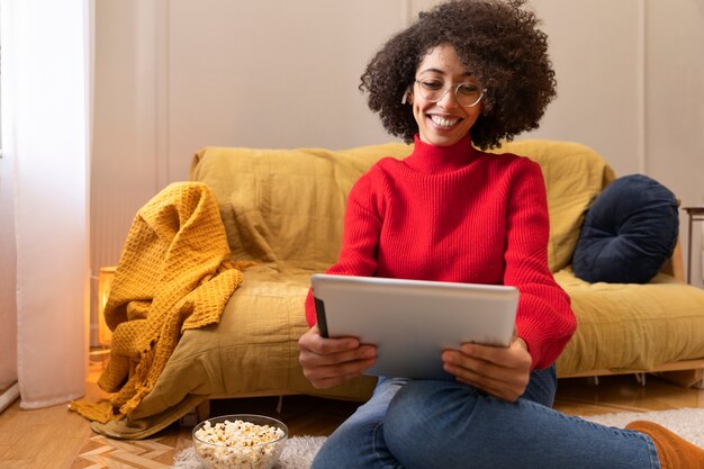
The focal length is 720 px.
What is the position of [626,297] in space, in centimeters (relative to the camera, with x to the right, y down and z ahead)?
(83, 19, 217)

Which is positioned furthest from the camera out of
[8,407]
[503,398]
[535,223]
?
[8,407]

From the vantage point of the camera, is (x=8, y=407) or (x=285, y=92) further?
(x=285, y=92)

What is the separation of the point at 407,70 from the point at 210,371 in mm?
910

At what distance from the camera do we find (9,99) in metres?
2.02

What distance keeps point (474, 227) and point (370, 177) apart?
224 mm

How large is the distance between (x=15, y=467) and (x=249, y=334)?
0.59 m

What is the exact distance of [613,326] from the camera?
2088 mm

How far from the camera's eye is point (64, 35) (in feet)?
6.78

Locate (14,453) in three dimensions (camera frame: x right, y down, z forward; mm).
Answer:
(-787, 511, 1672)

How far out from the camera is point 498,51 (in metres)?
1.22

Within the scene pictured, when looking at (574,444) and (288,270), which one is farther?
(288,270)

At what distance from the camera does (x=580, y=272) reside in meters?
2.47

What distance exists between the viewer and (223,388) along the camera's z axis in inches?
71.9

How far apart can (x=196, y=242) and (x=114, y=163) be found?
988 mm

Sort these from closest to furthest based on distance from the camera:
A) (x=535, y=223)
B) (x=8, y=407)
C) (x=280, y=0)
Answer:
1. (x=535, y=223)
2. (x=8, y=407)
3. (x=280, y=0)

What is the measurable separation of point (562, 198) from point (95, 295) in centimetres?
187

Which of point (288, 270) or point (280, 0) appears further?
point (280, 0)

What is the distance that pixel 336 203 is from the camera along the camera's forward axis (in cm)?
260

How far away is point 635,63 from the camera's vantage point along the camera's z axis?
342 cm

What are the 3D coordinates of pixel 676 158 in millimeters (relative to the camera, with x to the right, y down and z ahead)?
(1593, -375, 3523)

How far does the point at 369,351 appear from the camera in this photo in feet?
3.15

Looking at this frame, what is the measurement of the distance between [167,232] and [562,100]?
209cm
